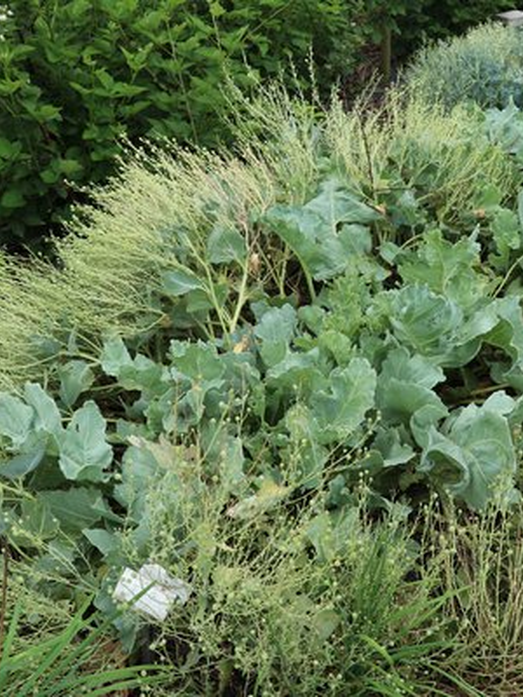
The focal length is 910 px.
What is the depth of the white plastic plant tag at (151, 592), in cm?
180.9
